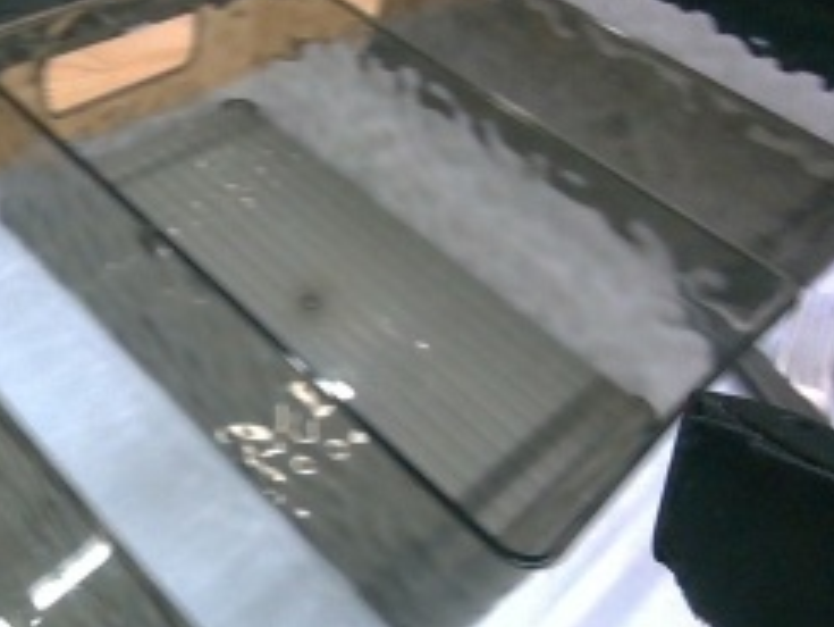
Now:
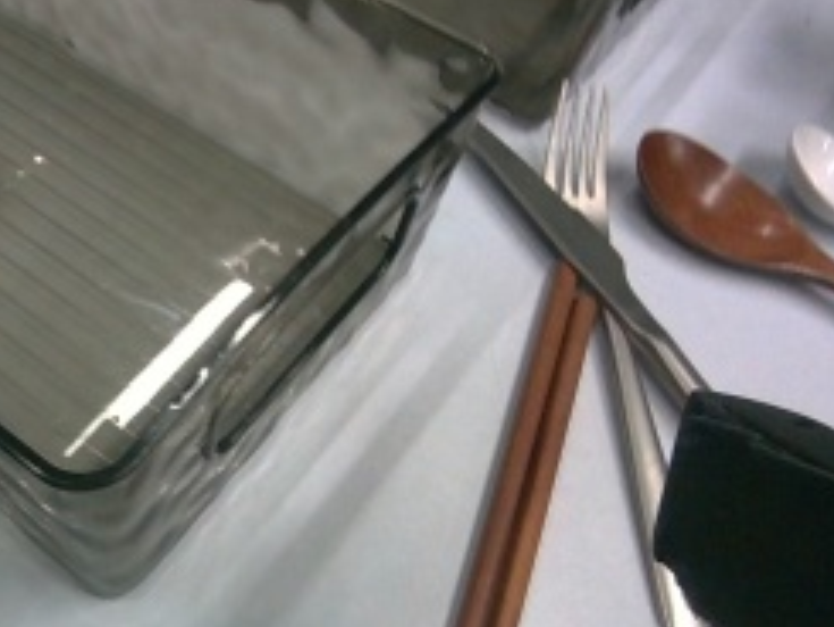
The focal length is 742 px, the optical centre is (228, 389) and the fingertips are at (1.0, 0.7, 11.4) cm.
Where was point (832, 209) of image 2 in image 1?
out of view
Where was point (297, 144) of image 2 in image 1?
[575, 309]
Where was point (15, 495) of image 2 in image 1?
[406, 557]
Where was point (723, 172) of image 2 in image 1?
out of view
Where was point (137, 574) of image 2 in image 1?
out of view
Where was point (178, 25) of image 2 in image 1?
[491, 202]
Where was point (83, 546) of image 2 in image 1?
[455, 609]
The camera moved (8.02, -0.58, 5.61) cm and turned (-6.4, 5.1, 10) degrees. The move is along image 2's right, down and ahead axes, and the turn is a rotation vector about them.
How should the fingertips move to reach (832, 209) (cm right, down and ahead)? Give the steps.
In image 1: out of view, so can't triangulate
Estimated depth ≈ 25.8 cm
Right of the camera ≈ 21.3 cm
Down from the camera ≈ -6.3 cm
From the fingertips = (right, down, depth) - fingertips = (21.3, -6.3, 25.8) - (1.0, 0.7, 11.4) = (20.3, -7.0, 14.4) cm
Between the fingers? no
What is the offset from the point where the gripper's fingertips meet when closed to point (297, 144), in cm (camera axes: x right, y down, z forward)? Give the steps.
In image 1: (575, 309)
Lens distortion: small
Corrected for the turn = (575, 309) rotated by (6.4, -5.1, -10) degrees = (479, 175)
Disparity in x = 479 - 297 = 182 px
Pixels from centre = 479 - 228 = 251 px
Depth = (focal length · move right - pixels from centre · move ahead) / disparity = (742 · 8.02 - 251 · 5.61) / 182 = (5950.84 - 1408.11) / 182 = 4542.73 / 182 = 25.0 cm
Right of the camera = (x - centre x) · depth / focal length = (297 - 228) · 25.0 / 742 = 2.3 cm
Down from the camera = (y - centre y) · depth / focal length = (144 - 389) · 25.0 / 742 = -8.3 cm
From the fingertips = (right, down, depth) - fingertips = (2.3, -8.3, 25.0) - (1.0, 0.7, 11.4) = (1.3, -9.0, 13.6) cm
Between the fingers? no
